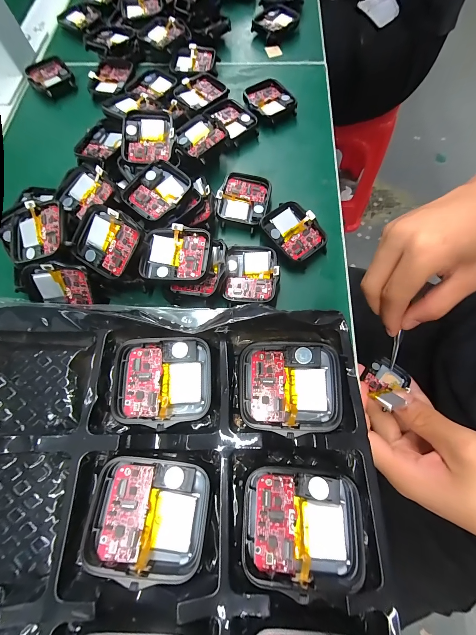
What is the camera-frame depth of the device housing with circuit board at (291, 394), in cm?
11.1
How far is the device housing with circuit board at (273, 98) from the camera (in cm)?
23.0
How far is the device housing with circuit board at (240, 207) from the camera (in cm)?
19.6
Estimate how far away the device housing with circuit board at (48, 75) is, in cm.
25.2
